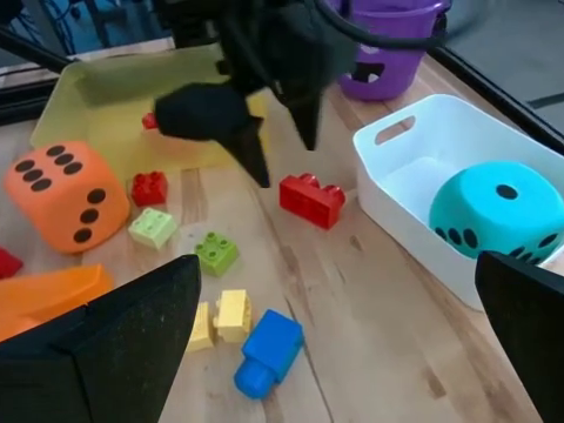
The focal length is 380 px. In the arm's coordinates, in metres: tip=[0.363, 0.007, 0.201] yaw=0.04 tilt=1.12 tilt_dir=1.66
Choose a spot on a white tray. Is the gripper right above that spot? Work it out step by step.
White tray: pixel (409, 193)
Where the gripper would land: below the image
Offset right in the image ≈ 0.076 m
Offset up in the image ≈ 0.240 m
Image right, in the arm's axes = (cos(yaw), sin(yaw)) = (cos(0.04), sin(0.04)) = (0.999, 0.040)
Image up, in the arm's axes = (-sin(yaw), cos(yaw)) = (-0.040, 0.999)
Move = offset right × image right + offset up × image up = 0.076 × (0.999, 0.040) + 0.240 × (-0.040, 0.999) = (0.066, 0.243) m
New position = tip + move = (0.363, 0.007) + (0.066, 0.243) = (0.429, 0.250) m
Distance to move = √(0.066² + 0.243²) = 0.252 m
Lined up (within 0.02 m)? 0.252 ≥ 0.02, so no
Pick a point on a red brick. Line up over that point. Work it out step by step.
Red brick: pixel (313, 196)
Where the gripper would land: below the image
Offset right in the image ≈ -0.027 m
Offset up in the image ≈ 0.206 m
Image right, in the arm's axes = (cos(yaw), sin(yaw)) = (cos(0.04), sin(0.04)) = (0.999, 0.040)
Image up, in the arm's axes = (-sin(yaw), cos(yaw)) = (-0.040, 0.999)
Move = offset right × image right + offset up × image up = -0.027 × (0.999, 0.040) + 0.206 × (-0.040, 0.999) = (-0.035, 0.205) m
New position = tip + move = (0.363, 0.007) + (-0.035, 0.205) = (0.328, 0.212) m
Distance to move = √((-0.035)² + 0.205²) = 0.208 m
Lined up to begin with (within 0.02 m)? 0.208 ≥ 0.02, so no
